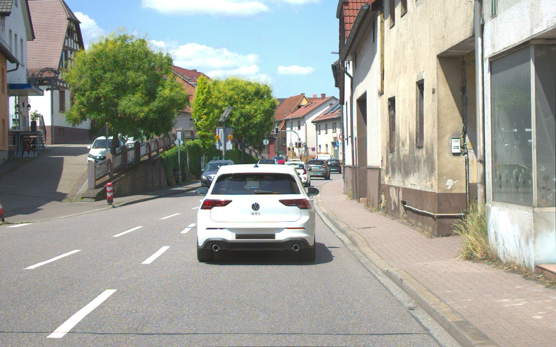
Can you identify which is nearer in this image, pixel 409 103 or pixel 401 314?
pixel 401 314

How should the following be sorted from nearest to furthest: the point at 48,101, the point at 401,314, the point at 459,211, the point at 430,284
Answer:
the point at 401,314 → the point at 430,284 → the point at 459,211 → the point at 48,101

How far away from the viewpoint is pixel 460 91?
652 inches

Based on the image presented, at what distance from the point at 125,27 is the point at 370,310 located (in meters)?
36.0

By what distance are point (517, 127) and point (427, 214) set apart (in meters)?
5.81

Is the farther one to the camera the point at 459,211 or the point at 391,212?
the point at 391,212

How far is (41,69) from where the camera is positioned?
2714 inches

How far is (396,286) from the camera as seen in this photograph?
1183 cm

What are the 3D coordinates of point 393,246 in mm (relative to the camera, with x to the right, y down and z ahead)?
(1911, 1244, 16134)

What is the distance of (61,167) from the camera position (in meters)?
47.9

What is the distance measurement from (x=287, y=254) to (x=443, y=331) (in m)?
5.36

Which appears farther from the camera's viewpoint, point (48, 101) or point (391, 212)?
point (48, 101)

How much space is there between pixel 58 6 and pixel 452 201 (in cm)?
5999

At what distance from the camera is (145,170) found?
154 ft

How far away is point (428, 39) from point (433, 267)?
663 cm

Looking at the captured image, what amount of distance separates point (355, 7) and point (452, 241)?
2127 centimetres

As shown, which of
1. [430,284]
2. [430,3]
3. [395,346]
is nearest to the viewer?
[395,346]

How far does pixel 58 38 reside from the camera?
232ft

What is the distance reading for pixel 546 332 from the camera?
25.6 ft

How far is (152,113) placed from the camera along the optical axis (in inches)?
1704

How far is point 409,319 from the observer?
9311mm

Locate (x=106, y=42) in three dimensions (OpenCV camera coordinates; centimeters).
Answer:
(-747, -557, 4366)

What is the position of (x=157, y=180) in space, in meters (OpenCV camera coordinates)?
(-5.95, 0.51, 49.97)
